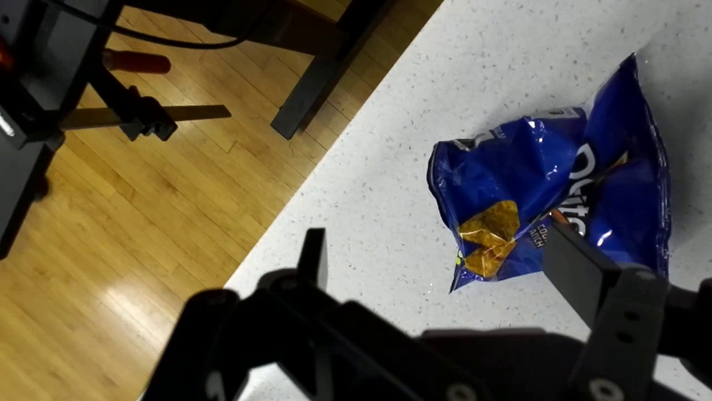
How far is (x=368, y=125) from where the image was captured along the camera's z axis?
0.31 m

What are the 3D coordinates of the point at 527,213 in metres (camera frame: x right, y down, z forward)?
(0.104, 0.007, 0.253)

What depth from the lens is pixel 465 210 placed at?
0.866ft

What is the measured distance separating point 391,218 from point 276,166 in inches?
41.20

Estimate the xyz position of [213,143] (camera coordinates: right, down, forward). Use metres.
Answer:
(-0.486, -0.194, 1.363)

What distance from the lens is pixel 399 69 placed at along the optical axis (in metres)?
0.29

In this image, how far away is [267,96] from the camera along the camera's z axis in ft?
4.18

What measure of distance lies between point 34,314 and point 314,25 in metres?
1.88

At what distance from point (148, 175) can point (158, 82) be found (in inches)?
13.06

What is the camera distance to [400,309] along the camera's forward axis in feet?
1.12

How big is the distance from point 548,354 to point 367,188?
0.783 feet

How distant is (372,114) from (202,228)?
50.93 inches

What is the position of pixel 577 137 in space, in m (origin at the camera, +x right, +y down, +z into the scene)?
(0.129, -0.037, 0.240)

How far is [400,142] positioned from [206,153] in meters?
1.21

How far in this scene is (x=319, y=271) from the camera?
0.13m

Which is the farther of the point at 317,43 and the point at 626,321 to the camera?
the point at 317,43

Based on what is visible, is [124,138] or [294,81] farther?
[124,138]

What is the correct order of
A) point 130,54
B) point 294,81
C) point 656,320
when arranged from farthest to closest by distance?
point 294,81
point 130,54
point 656,320

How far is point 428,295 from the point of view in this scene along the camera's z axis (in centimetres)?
33.3

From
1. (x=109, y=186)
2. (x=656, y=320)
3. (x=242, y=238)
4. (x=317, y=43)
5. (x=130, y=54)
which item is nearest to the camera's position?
(x=656, y=320)

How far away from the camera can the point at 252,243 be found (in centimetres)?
141.2

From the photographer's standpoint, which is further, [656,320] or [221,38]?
[221,38]

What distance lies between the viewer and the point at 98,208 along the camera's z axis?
1.56m
